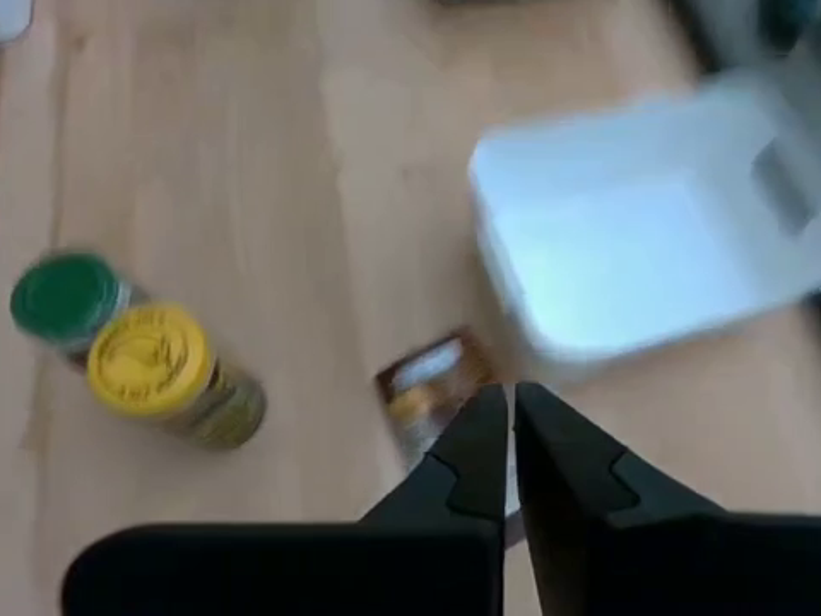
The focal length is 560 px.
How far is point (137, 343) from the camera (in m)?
0.234
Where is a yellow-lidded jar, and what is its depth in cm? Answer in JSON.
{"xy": [163, 379], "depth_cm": 22.9}
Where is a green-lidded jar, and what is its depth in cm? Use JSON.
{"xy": [70, 293], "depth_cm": 24.2}
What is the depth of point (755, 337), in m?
0.368
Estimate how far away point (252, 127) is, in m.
0.408
